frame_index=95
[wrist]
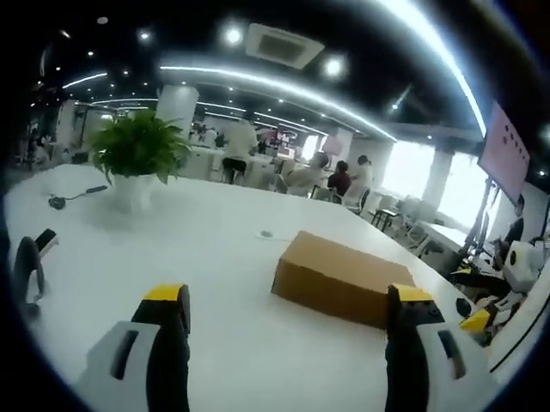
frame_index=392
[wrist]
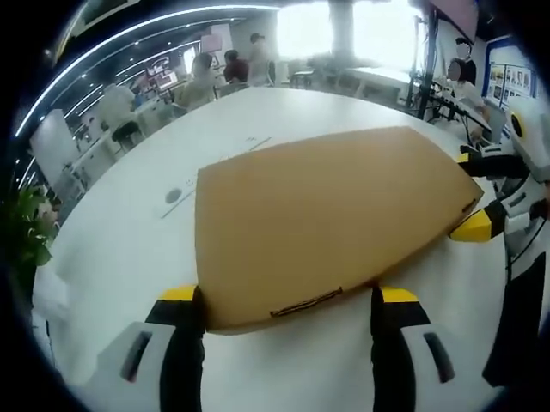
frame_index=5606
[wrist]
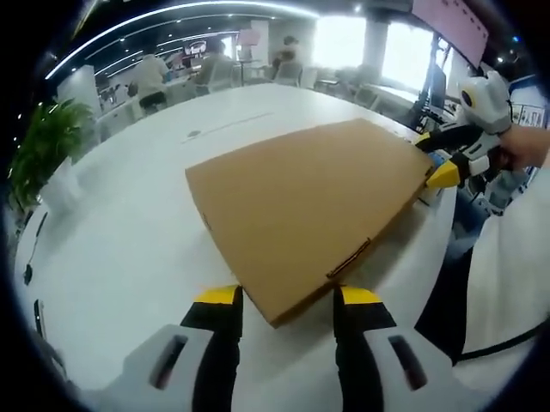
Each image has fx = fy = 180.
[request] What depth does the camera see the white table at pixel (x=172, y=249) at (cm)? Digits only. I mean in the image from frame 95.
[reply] 36.5
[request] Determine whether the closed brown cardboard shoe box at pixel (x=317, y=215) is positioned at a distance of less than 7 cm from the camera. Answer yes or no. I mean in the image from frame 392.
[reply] no
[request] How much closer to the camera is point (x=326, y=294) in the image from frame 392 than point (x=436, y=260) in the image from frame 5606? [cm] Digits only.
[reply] 10.1
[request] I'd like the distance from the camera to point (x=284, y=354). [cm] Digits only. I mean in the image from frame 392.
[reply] 13.2
